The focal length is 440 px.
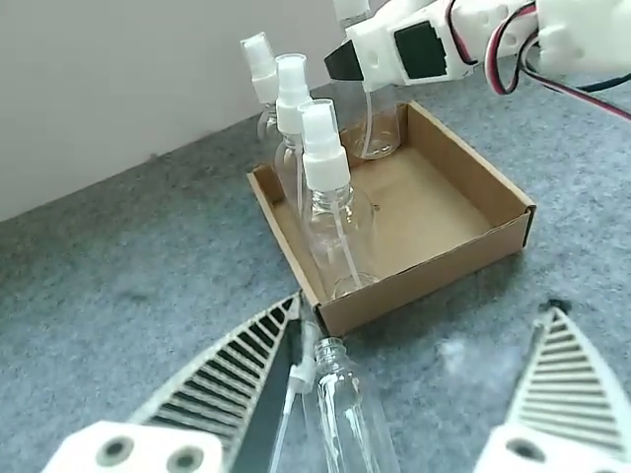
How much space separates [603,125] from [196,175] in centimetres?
36.4

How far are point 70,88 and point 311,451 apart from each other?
1.258 feet

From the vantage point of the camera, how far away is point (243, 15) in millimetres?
435

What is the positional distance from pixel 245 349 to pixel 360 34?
0.647 feet

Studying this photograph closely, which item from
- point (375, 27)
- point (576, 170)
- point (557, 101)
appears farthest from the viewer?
point (557, 101)

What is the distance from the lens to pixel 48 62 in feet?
1.309

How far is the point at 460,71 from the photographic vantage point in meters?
0.212

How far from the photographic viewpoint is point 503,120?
0.395 meters

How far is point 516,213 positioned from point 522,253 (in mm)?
33

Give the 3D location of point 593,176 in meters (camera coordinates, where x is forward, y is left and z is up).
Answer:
(0.330, -0.205, 0.044)

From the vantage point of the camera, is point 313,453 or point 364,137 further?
point 364,137

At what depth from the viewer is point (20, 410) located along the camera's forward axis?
0.309 meters

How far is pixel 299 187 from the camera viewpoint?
290 mm

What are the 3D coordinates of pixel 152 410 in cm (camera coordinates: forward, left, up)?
(8.6, 3.1, -3.4)

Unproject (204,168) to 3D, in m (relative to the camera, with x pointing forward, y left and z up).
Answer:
(0.449, 0.111, 0.068)

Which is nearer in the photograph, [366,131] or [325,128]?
[325,128]

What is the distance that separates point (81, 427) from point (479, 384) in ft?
0.822

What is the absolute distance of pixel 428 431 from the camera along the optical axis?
9.49 inches

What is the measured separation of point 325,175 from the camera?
218 millimetres

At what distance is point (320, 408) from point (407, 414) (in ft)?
0.164

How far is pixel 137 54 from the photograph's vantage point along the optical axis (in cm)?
42.2

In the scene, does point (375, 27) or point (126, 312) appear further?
point (126, 312)

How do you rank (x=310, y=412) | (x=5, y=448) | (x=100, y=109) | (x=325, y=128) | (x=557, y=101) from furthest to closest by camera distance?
(x=100, y=109) > (x=557, y=101) > (x=5, y=448) > (x=310, y=412) > (x=325, y=128)
